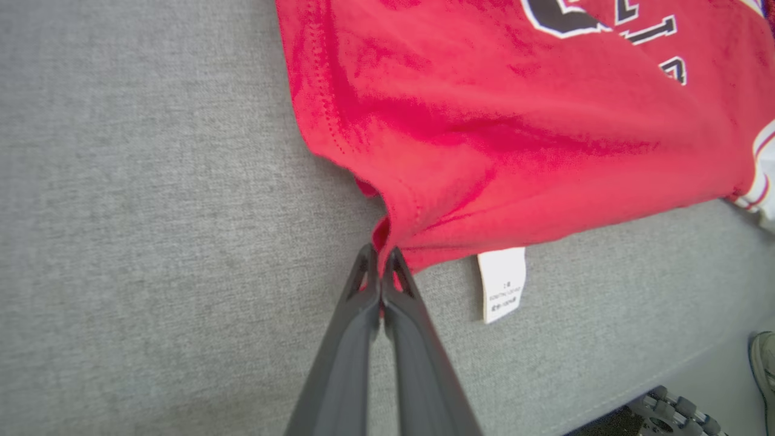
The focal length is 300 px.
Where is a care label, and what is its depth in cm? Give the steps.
Position in the image: (501, 283)
Opposite edges: (500, 250), (507, 314)
Size in the image = sqrt((507 - 500)**2 + (314 - 250)**2) = 64 px
Physical size ~ 2.9 cm
Depth = focal length * physical size / size in the image = 300 * 2.9 / 64 = 13.6 cm
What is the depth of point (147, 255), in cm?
10.2
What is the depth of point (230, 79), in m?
0.124
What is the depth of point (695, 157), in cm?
17.5
